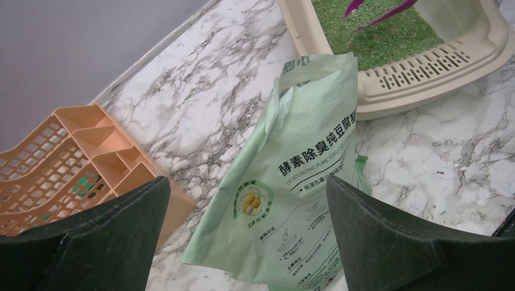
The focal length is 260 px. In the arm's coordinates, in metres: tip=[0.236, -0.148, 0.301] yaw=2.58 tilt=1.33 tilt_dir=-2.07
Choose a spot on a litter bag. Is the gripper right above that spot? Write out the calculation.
Litter bag: at (263, 239)
Spot straight below the gripper: (282, 223)
Offset right in the picture ≈ -0.019 m
Offset up in the picture ≈ -0.014 m
Picture right, in the arm's axes = (cos(yaw), sin(yaw)) = (cos(2.58), sin(2.58)) = (-0.846, 0.533)
Picture up, in the arm's axes = (-sin(yaw), cos(yaw)) = (-0.533, -0.846)
Move = offset right * picture right + offset up * picture up = -0.019 * (-0.846, 0.533) + (-0.014) * (-0.533, -0.846) = (0.024, 0.002) m
Target = tip + move = (0.236, -0.148) + (0.024, 0.002) = (0.260, -0.146) m
Length of the move = sqrt(0.024^2 + 0.002^2) = 0.024 m
Lined up (within 0.02 m)? 0.024 >= 0.02, so no
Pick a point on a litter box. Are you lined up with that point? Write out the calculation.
Litter box: at (401, 85)
Spot straight below the gripper: (282, 223)
Offset right in the picture ≈ 0.167 m
Offset up in the picture ≈ 0.188 m
Picture right, in the arm's axes = (cos(yaw), sin(yaw)) = (cos(2.58), sin(2.58)) = (-0.846, 0.533)
Picture up, in the arm's axes = (-sin(yaw), cos(yaw)) = (-0.533, -0.846)
Move = offset right * picture right + offset up * picture up = 0.167 * (-0.846, 0.533) + 0.188 * (-0.533, -0.846) = (-0.241, -0.070) m
Target = tip + move = (0.236, -0.148) + (-0.241, -0.070) = (-0.005, -0.218) m
Length of the move = sqrt((-0.241)^2 + (-0.070)^2) = 0.251 m
Lined up (within 0.02 m)? 0.251 >= 0.02, so no
